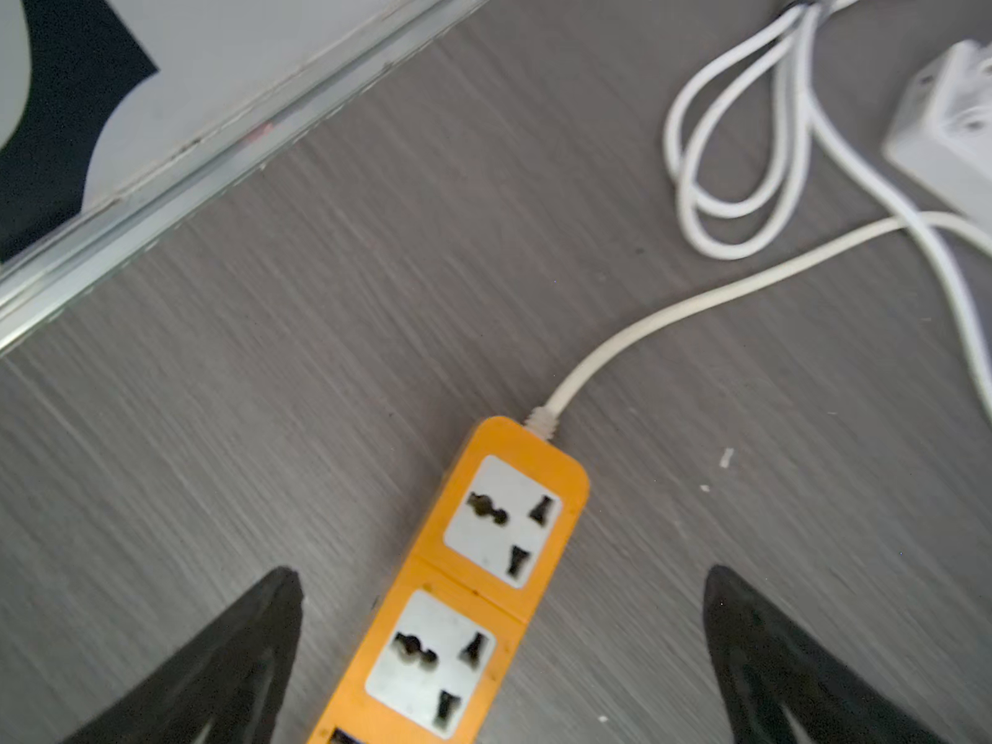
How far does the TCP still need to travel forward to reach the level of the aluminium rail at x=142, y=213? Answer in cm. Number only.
13.3

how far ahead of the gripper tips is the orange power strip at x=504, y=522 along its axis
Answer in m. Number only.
0.045

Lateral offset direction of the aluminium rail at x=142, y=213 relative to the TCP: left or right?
left

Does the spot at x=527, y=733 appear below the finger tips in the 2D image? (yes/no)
Yes.

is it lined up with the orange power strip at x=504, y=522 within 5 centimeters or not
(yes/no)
Yes.

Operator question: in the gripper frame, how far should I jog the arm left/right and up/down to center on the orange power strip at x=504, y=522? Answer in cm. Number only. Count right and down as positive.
0.5, 2.8

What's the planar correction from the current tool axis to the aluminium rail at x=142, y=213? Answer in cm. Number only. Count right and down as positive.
-15.8, -5.8

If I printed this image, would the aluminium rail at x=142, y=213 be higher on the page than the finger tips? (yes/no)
Yes.

